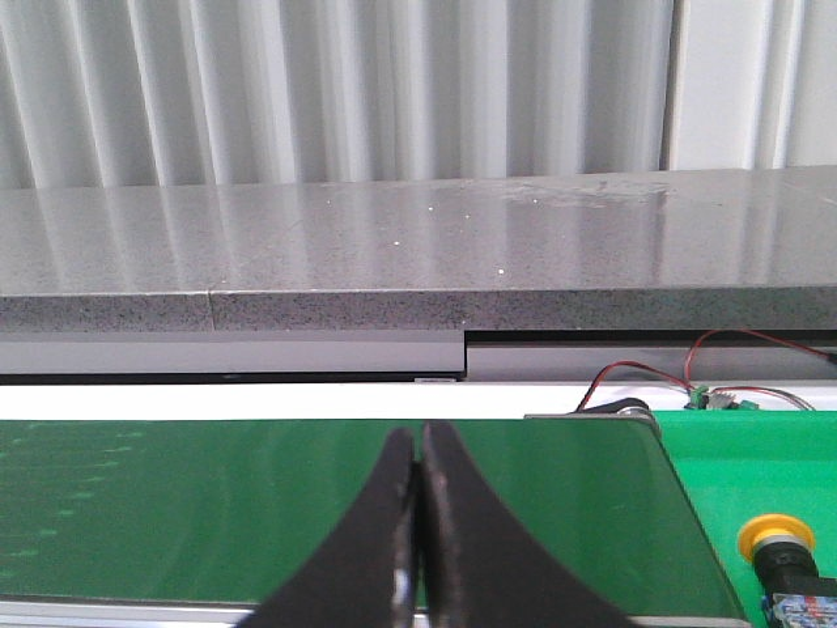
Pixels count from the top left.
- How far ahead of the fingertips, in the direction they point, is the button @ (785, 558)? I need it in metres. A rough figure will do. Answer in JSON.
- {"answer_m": 0.17}
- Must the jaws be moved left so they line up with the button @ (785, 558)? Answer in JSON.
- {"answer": false}
